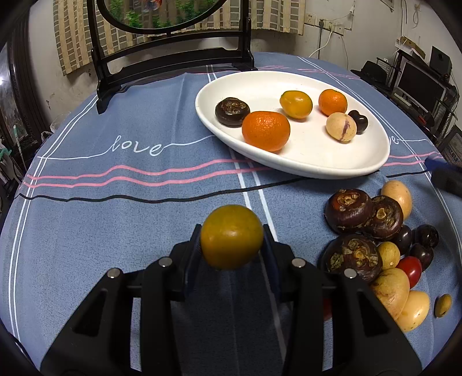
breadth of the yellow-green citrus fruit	3.7 cm
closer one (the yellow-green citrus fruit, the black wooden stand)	the yellow-green citrus fruit
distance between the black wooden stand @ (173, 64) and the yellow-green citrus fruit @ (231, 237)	39.6 cm
